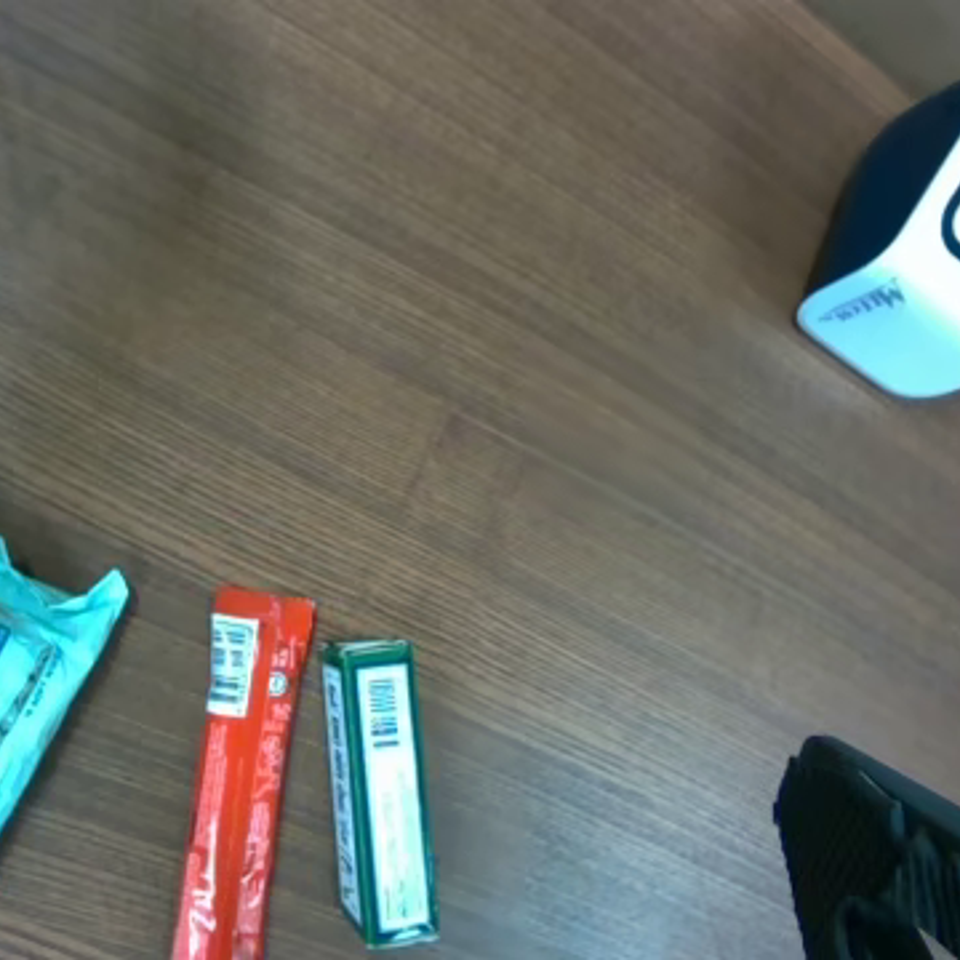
**Shift needed to aim at the green box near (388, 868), excluding any forward motion in millimeters? Positive means left and down.**
(-10, 158)

